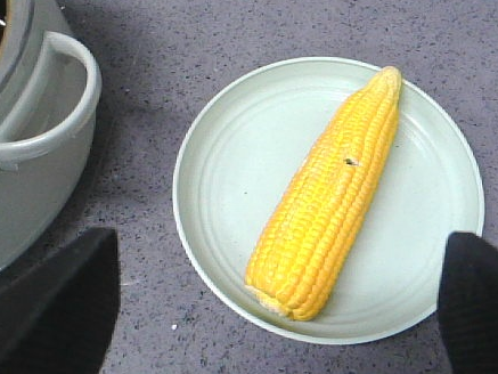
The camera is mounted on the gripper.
(1) Does the corn at [309, 234] measure wider than 8 cm across? Reply YES or NO.
Solution: NO.
(2) Which is closest to the camera between the corn at [309, 234] and the white plate at [247, 141]?
Solution: The corn.
